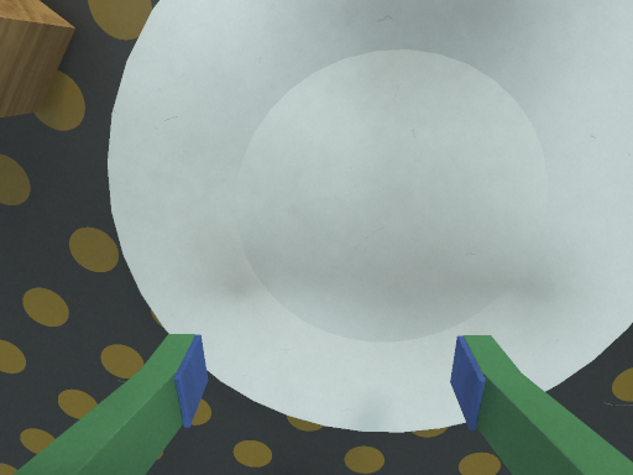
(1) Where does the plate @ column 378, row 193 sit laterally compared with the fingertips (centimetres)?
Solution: 2.1 right
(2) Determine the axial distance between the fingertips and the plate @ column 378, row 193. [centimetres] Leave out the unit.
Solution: 5.1
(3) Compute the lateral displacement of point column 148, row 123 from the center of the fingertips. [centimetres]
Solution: 6.9 left
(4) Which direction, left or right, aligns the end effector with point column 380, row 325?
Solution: right
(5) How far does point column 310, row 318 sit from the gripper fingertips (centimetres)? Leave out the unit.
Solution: 5.8
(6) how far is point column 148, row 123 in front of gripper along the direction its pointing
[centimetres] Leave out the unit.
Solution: 4.4
